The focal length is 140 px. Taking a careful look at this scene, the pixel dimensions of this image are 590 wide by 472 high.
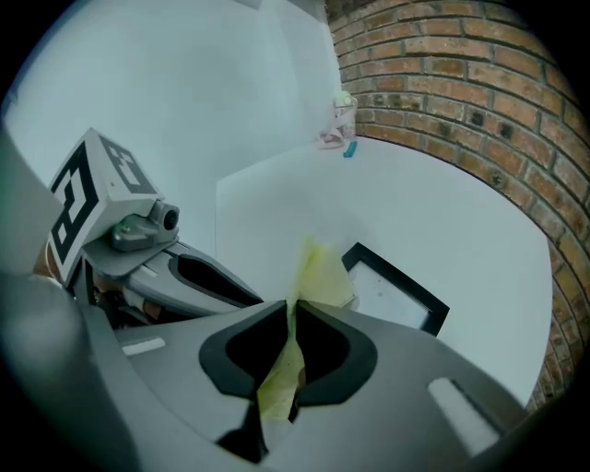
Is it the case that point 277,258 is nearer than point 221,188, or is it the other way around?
point 277,258

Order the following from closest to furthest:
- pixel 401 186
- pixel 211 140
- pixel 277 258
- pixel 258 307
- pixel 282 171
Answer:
pixel 258 307 < pixel 277 258 < pixel 401 186 < pixel 282 171 < pixel 211 140

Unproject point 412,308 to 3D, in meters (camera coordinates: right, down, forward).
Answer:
(0.103, 0.064, 0.089)

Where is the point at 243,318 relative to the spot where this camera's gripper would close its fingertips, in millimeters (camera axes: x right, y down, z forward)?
(-23, -2, -33)

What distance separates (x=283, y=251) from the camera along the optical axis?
0.566 feet

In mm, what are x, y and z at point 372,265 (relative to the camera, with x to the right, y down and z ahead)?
(78, 32, 124)

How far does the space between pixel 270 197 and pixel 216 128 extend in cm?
41.9

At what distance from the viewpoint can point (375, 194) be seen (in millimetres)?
208

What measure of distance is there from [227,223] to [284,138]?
45.3 centimetres

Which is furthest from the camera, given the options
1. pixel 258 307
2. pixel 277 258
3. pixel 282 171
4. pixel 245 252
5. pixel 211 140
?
pixel 211 140

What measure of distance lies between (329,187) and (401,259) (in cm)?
17.5

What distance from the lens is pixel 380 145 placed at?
1.245ft

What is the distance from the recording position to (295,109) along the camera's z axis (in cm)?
44.2

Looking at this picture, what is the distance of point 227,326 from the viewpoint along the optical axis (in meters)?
0.062

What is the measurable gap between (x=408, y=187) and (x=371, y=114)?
0.415m

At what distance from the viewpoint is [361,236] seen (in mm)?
160

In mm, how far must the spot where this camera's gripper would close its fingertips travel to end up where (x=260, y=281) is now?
54

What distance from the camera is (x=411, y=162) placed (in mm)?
264

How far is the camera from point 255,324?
2.70 inches

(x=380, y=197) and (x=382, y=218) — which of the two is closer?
(x=382, y=218)

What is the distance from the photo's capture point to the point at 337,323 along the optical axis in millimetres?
68

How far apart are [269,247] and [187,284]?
0.375 feet

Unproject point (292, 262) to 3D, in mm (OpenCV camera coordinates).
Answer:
(-1, 33, 159)

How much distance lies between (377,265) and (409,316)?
0.056 meters

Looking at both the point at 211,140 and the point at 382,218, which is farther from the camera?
the point at 211,140

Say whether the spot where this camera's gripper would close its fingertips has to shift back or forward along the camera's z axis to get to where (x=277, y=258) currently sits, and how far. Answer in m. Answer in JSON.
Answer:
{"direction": "forward", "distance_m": 0.060}

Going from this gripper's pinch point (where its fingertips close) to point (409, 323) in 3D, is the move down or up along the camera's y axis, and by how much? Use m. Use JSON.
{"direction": "down", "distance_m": 0.021}
